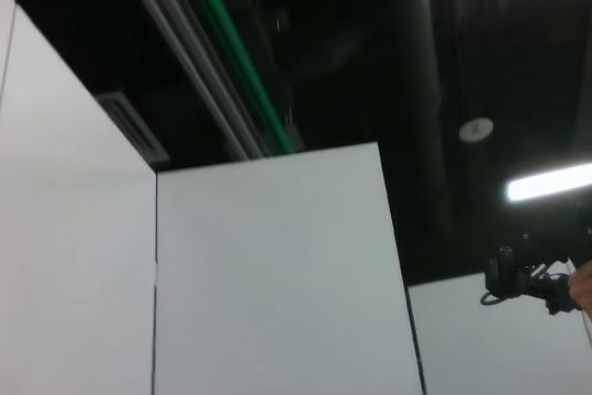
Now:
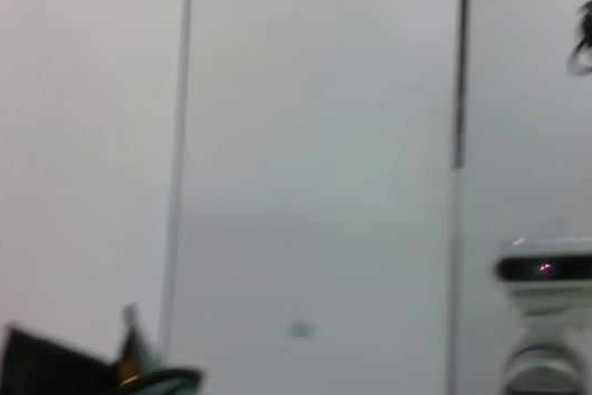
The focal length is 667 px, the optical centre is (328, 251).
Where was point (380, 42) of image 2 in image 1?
[355, 380]
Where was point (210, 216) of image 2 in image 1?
out of view
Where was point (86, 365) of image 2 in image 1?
out of view
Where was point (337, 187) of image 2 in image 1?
out of view
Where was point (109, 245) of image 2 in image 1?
out of view
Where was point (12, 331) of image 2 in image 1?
out of view
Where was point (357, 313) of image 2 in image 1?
out of view
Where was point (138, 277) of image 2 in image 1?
out of view
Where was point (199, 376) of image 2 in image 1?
out of view
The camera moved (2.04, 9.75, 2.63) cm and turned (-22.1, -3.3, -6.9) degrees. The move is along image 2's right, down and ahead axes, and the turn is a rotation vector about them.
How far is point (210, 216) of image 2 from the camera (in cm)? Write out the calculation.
In image 1: out of view, so can't triangulate
Depth by eye ≈ 86.6 cm
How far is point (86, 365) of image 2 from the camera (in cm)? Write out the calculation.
In image 1: out of view, so can't triangulate
Depth by eye ≈ 49.4 cm
